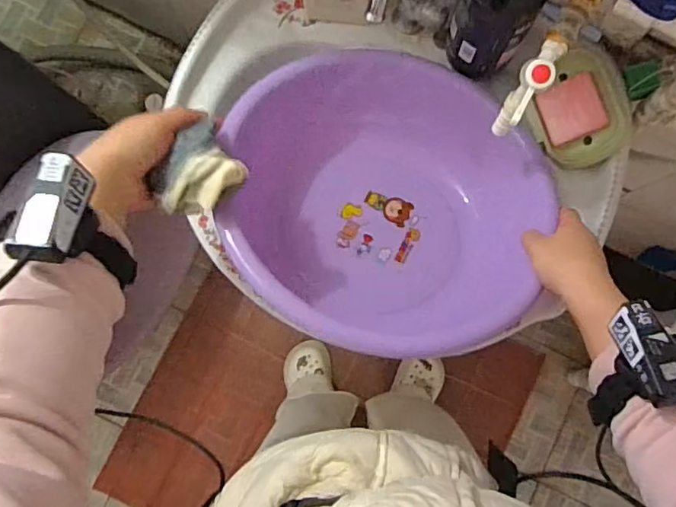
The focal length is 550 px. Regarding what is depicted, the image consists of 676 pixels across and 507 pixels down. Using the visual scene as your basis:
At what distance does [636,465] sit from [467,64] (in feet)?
1.367

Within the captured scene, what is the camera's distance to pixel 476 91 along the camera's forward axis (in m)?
0.608

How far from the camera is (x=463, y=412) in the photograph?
137.5 centimetres

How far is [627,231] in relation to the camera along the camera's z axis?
1217 mm

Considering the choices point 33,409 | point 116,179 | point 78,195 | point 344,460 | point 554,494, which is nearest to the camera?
point 33,409

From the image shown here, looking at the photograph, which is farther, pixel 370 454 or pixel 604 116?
pixel 604 116

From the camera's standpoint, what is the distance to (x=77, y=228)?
0.369 metres

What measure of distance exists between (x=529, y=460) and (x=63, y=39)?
1.492 m

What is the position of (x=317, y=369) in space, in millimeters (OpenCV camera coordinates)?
(-45, 263, 1257)

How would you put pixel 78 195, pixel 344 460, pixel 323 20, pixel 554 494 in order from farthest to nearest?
pixel 554 494 > pixel 323 20 > pixel 344 460 > pixel 78 195

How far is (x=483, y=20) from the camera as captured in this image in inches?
20.67

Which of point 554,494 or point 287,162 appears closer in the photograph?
point 287,162

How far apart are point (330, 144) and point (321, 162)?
2.4 cm

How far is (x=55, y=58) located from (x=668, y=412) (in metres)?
1.470

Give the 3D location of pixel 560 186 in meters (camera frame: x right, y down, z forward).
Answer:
(0.253, -0.077, 0.618)

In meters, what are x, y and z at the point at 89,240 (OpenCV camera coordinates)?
(-0.168, -0.009, 0.386)

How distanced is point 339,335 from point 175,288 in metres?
0.920

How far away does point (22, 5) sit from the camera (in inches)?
56.05

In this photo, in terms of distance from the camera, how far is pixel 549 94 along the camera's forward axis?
597 millimetres

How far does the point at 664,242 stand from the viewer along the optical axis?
1.159 meters

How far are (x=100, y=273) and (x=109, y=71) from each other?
3.817 feet

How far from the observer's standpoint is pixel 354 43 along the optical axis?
2.164 ft

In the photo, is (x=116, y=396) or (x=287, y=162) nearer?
(x=287, y=162)
